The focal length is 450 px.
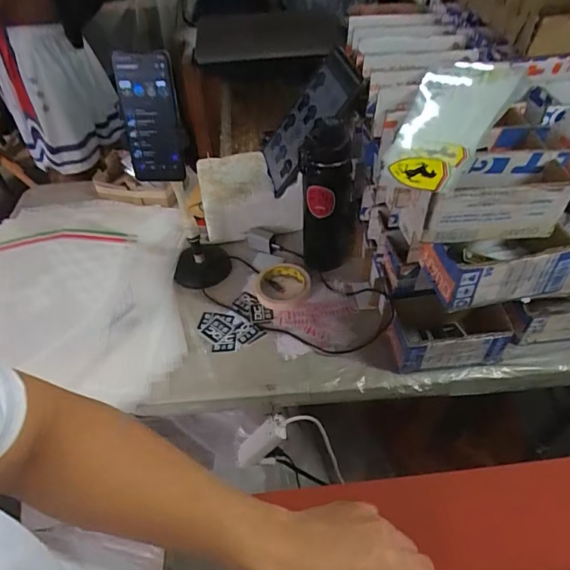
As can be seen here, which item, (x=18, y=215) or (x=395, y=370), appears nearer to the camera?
(x=395, y=370)

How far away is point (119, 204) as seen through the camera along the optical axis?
1017mm

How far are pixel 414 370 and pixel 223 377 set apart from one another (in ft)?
0.962

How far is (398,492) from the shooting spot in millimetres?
430

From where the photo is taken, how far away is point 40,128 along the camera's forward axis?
1576 millimetres

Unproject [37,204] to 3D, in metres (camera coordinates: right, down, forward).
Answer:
(-0.590, -0.192, 1.064)

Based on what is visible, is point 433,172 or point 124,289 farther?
point 124,289

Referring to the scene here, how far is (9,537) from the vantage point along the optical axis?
0.217 metres

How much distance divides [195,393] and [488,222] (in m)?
0.467

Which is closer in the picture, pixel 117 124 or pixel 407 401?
pixel 407 401

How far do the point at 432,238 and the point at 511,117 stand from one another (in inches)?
8.81

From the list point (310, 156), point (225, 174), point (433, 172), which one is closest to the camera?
point (433, 172)

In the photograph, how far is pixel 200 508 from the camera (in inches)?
13.16

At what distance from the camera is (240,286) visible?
0.829m

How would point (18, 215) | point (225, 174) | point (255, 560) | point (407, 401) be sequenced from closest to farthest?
point (255, 560) → point (225, 174) → point (18, 215) → point (407, 401)

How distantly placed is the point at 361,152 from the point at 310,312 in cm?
29.9

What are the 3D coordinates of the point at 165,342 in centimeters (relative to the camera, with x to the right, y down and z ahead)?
(-19.9, 9.5, 74.3)

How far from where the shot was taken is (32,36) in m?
1.503

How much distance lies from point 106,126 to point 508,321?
1.714 metres

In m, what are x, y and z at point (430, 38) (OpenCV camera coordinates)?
(0.243, -0.412, 0.747)

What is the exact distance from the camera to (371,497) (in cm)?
42.8

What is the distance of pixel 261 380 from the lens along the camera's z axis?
693 millimetres

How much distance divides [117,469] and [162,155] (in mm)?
441
